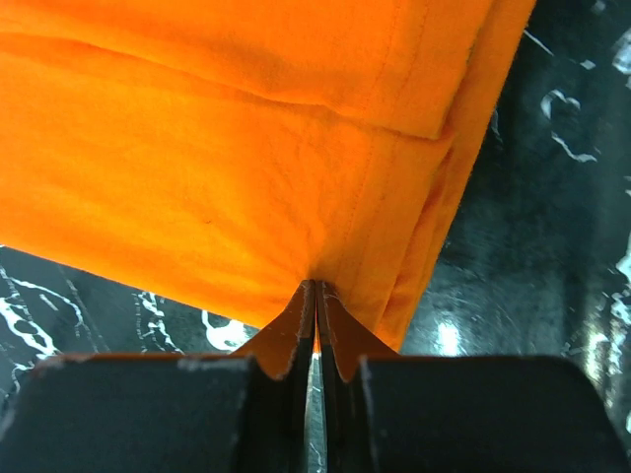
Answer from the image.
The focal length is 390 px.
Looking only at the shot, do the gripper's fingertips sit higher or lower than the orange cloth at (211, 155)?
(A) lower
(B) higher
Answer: (A) lower
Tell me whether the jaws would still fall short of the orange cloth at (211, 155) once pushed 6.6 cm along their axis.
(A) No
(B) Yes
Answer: (A) No
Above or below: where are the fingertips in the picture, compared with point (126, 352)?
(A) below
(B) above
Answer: (B) above
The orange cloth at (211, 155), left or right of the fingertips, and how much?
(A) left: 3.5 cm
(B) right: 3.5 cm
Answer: (A) left: 3.5 cm
